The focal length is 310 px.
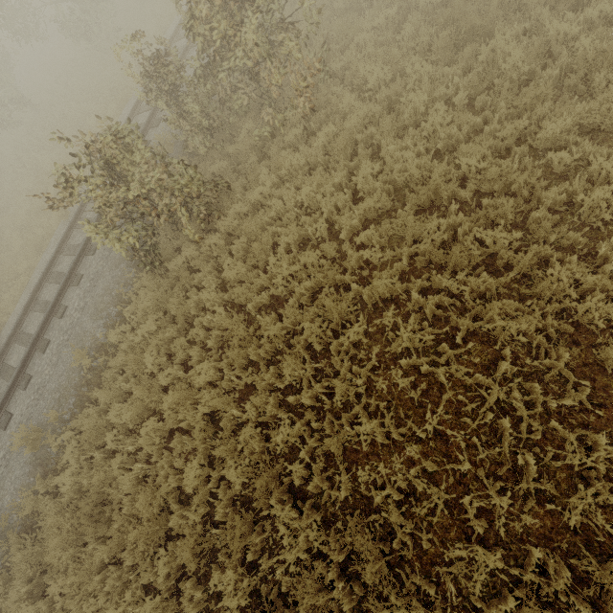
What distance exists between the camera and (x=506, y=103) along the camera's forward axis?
5938 millimetres

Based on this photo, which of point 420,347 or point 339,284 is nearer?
point 420,347

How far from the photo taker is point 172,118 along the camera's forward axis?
325 inches

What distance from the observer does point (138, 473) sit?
6332 mm

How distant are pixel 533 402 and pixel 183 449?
6248 millimetres

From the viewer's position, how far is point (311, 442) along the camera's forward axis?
5.02 meters

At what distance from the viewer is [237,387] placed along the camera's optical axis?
6.38 metres

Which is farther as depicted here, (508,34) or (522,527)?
(508,34)

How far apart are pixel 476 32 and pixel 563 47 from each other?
198cm

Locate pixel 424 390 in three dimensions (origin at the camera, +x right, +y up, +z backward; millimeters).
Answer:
(1881, -1333, -4875)

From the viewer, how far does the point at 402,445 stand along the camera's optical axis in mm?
4723

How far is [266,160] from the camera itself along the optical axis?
8.38 metres

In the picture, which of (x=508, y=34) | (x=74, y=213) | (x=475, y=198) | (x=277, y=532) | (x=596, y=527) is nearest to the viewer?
(x=596, y=527)

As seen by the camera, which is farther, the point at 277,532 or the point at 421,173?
the point at 421,173

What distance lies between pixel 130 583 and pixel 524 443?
23.7 ft

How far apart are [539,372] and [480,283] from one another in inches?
58.8

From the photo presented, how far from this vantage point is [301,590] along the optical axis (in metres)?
4.31

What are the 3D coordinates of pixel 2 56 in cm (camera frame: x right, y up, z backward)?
(-1899, 1564, -1914)

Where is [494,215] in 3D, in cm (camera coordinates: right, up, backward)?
(310, 149, -505)

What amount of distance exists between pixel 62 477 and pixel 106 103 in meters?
16.2

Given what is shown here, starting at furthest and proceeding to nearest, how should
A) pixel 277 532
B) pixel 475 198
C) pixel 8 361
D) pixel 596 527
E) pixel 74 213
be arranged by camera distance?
pixel 74 213 → pixel 8 361 → pixel 475 198 → pixel 277 532 → pixel 596 527

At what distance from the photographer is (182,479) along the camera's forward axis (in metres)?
6.11

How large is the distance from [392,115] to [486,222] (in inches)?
129
